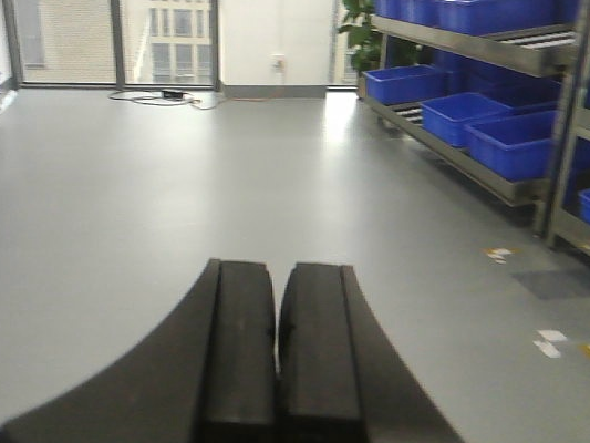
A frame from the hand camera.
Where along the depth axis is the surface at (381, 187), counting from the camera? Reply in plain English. From the lens, the surface at (381, 187) is about 2681 mm away.
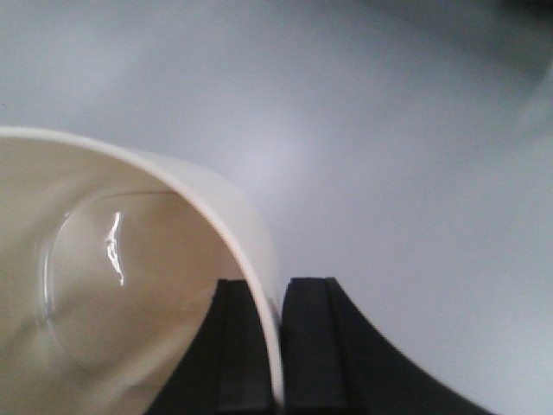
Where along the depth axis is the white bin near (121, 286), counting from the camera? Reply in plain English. From the lens, the white bin near (121, 286) is about 177 mm away.
